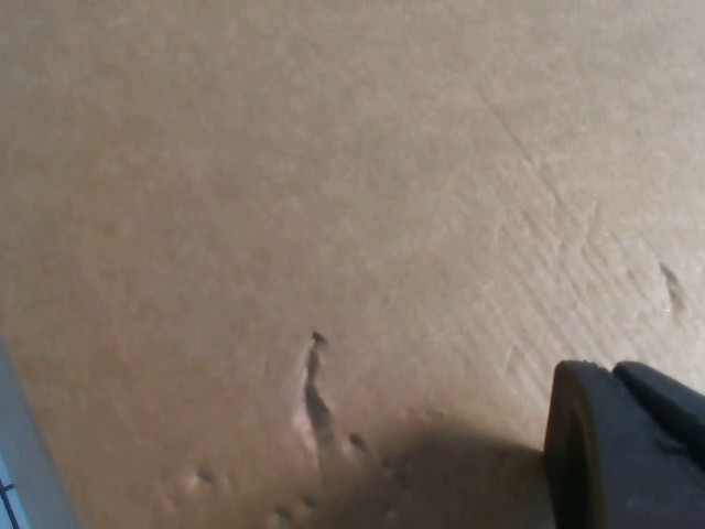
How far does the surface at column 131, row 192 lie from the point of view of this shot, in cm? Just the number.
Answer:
12
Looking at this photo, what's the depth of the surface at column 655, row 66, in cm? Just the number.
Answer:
19
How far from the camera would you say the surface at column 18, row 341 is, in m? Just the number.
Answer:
0.10
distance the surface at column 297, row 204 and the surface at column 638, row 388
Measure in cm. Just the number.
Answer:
7
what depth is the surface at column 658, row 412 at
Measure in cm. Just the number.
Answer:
10
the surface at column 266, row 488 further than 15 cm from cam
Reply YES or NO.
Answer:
NO.
